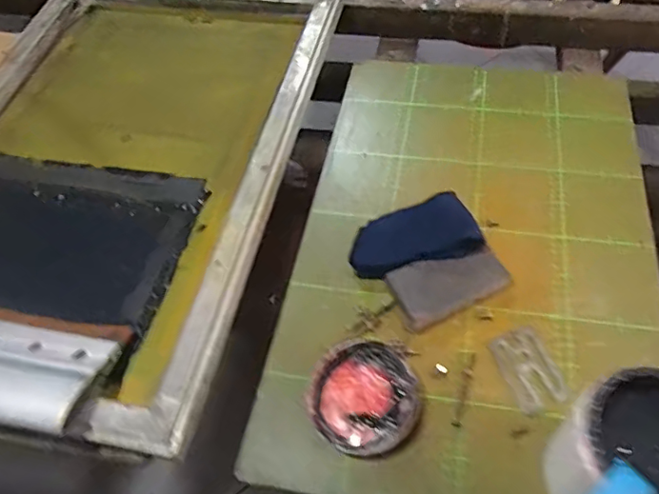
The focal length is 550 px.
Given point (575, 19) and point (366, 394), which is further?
point (575, 19)

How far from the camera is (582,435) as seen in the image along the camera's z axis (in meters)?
0.385

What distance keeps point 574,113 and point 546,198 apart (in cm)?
15.3

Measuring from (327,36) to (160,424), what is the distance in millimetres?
544

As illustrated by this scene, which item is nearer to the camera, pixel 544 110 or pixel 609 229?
pixel 609 229

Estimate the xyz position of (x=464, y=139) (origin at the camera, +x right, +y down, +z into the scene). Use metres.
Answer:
(0.180, -0.143, 0.711)

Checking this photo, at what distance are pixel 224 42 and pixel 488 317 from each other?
562mm

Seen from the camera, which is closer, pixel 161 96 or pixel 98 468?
pixel 161 96

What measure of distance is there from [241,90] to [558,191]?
44.7cm

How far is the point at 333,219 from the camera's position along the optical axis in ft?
2.182

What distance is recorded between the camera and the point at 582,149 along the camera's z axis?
2.234 ft

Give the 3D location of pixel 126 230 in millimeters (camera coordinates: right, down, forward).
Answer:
(-241, -22, 682)

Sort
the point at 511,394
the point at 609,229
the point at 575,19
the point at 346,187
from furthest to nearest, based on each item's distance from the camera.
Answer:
the point at 575,19
the point at 346,187
the point at 609,229
the point at 511,394

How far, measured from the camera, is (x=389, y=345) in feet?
1.847

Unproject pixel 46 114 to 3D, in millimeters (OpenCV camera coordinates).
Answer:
(-387, -184, 774)

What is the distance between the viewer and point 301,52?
2.478 feet

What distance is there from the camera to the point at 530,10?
783 mm

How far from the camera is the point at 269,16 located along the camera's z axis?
2.696ft

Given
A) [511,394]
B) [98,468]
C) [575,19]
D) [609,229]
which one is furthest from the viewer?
[98,468]

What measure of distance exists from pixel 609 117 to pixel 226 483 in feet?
3.770

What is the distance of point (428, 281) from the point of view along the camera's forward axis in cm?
59.5

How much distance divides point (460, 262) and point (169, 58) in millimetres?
528

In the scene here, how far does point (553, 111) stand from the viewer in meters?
0.721
